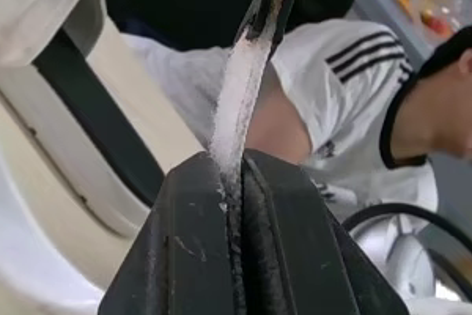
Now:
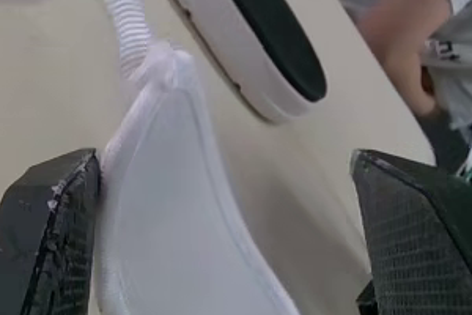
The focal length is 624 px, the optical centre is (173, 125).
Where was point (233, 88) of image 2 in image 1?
[78, 200]
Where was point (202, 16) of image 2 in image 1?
[46, 133]
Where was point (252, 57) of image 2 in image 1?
[95, 169]
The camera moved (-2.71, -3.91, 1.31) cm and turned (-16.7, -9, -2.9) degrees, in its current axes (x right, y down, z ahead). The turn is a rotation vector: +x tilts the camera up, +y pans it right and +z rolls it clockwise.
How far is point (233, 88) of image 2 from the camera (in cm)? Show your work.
Same point in image 1: (78, 200)
Lens distortion: small
With the camera's turn undone = (78, 200) rotated by (16.7, 9, 2.9) degrees = (178, 14)
Parallax in y = 14 - 88 = -74 px
Pixels from centre = 14 - 125 = -111 px
Depth = (focal length × move down - pixels from centre × move ahead) / parallax = (624 × (-3.91) - (-111) × 1.31) / (-74) = (-2439.84 - (-145.41)) / (-74) = -2294.43 / (-74) = 31.0 cm
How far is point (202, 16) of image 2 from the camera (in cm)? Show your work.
Same point in image 1: (46, 133)
Lens distortion: small
With the camera's turn undone = (46, 133) rotated by (16.7, 9, 2.9) degrees = (148, -56)
Parallax in y = -56 - 16 = -72 px
Pixels from centre = -56 - 125 = -181 px
Depth = (focal length × move down - pixels from centre × move ahead) / parallax = (624 × (-3.91) - (-181) × 1.31) / (-72) = (-2439.84 - (-237.11)) / (-72) = -2202.73 / (-72) = 30.6 cm
